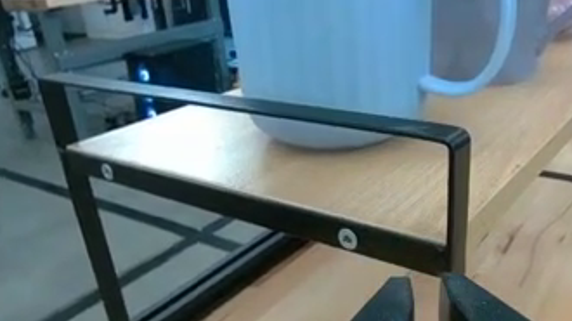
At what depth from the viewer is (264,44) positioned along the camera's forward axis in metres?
0.23

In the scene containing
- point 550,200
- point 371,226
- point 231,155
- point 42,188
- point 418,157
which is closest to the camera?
point 371,226

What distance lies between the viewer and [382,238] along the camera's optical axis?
17.4 cm

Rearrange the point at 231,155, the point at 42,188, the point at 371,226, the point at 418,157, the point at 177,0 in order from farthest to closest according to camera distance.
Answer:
the point at 177,0 > the point at 42,188 > the point at 231,155 > the point at 418,157 > the point at 371,226

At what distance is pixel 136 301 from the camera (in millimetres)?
2039

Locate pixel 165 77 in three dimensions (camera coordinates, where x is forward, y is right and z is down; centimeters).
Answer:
(375.9, -74.4, -52.0)

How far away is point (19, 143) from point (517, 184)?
4.19 metres

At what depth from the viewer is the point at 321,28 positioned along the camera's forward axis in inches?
8.38

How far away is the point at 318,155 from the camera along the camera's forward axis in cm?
23.7

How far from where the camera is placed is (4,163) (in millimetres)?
3631

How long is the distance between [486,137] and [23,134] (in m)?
4.33

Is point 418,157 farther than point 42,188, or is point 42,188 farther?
point 42,188

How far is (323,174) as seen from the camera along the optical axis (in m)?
0.22

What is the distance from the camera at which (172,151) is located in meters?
0.26

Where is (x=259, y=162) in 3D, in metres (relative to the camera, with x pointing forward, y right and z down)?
(0.235, -0.010, 0.001)

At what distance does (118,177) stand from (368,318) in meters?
0.19

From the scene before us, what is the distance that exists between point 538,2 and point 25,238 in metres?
2.73

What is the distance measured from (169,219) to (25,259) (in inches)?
23.33

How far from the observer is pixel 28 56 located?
13.013 ft

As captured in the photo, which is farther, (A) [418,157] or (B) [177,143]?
(B) [177,143]

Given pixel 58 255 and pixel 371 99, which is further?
pixel 58 255

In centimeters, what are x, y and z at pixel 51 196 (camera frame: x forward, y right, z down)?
(310.1, -119.9, 19.7)

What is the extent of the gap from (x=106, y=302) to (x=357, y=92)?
0.586 feet
